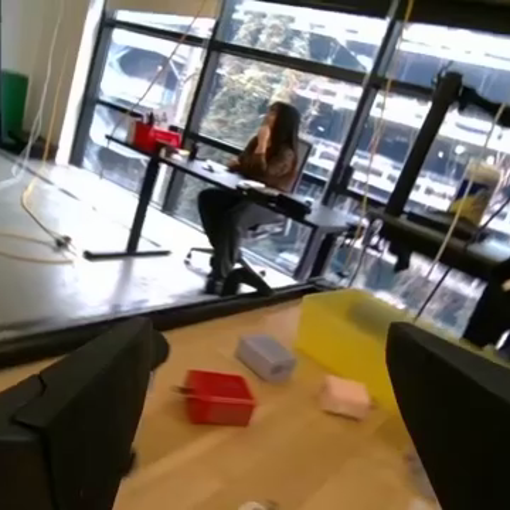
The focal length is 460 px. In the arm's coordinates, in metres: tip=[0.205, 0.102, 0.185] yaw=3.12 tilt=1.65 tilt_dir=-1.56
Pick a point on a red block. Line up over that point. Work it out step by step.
Red block: pixel (218, 395)
Spot straight below the gripper: below the image
Gap right in the image ~ 0.044 m
Gap up in the image ~ 0.256 m
Image right, in the arm's axes = (cos(yaw), sin(yaw)) = (cos(3.12), sin(3.12)) = (-1.000, 0.022)
Image up, in the arm's axes = (-sin(yaw), cos(yaw)) = (-0.022, -1.000)
Move = gap right * image right + gap up * image up = 0.044 * (-1.000, 0.022) + 0.256 * (-0.022, -1.000) = (-0.050, -0.255) m
New position = tip + move = (0.205, 0.102) + (-0.050, -0.255) = (0.155, -0.153) m
Distance to move = sqrt((-0.050)**2 + (-0.255)**2) = 0.260 m
Lined up before moving (within 0.02 m)? 0.260 >= 0.02, so no
